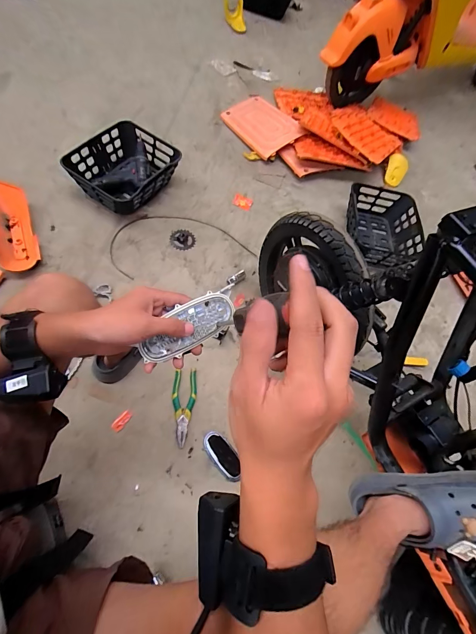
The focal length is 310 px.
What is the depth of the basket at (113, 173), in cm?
106.7
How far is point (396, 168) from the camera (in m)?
1.39
